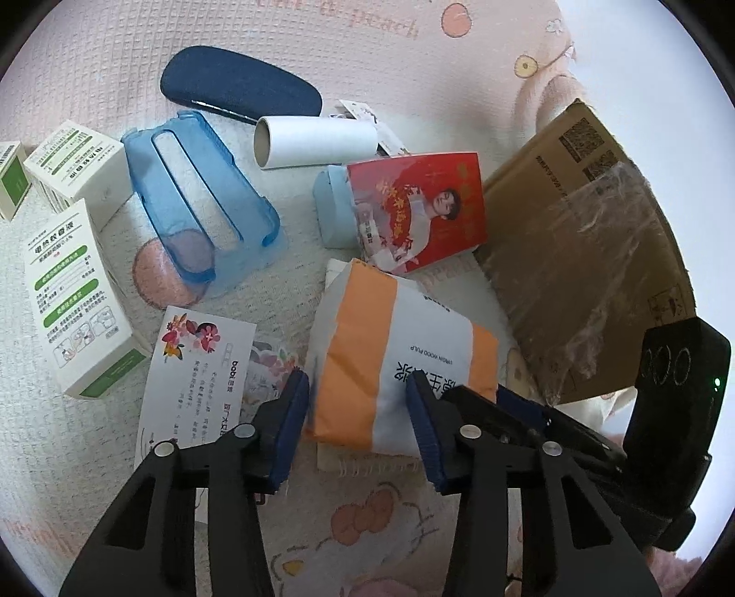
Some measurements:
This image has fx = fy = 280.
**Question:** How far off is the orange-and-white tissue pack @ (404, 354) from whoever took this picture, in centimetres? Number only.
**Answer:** 13.0

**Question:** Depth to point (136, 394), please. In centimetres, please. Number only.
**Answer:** 9.7

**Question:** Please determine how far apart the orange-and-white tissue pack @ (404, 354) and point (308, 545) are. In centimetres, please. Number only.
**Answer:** 12.6

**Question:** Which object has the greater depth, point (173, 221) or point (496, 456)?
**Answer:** point (173, 221)

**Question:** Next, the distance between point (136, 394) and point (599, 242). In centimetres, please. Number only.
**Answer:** 31.5

